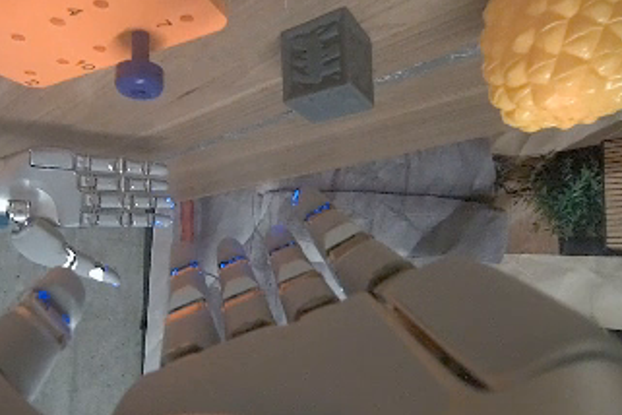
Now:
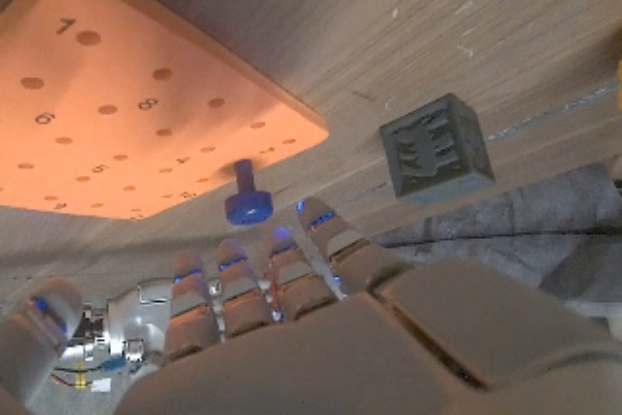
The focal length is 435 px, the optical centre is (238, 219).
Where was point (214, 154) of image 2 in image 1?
[108, 12]
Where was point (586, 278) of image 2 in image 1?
[454, 238]
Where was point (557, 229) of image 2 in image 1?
[440, 193]
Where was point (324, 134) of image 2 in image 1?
[222, 20]
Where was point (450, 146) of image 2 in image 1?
[335, 57]
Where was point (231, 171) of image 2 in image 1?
[128, 43]
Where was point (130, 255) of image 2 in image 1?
[35, 141]
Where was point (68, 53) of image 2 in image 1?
out of view
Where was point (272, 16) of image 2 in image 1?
out of view
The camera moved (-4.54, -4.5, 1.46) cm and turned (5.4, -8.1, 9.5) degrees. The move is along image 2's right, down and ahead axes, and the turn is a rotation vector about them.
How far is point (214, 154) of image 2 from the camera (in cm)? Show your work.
In image 1: (108, 12)
Lens distortion: small, but non-square pixels can throw off triangulation
Depth ≈ 29.3 cm
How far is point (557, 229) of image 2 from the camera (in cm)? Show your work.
In image 1: (440, 193)
Lens distortion: small
Corrected for the turn = (440, 193) rotated by (-5.4, 8.1, -9.5) degrees = (515, 193)
Shift in x = 515 - 557 = -42 px
Pixels from centre = 515 - 238 = 277 px
Depth = (focal length · move right - pixels from centre · move ahead) / shift = (435 · (-4.54) - 277 · 1.46) / (-42) = (-1974.9 - 404.42) / (-42) = -2379.32 / (-42) = 56.7 cm
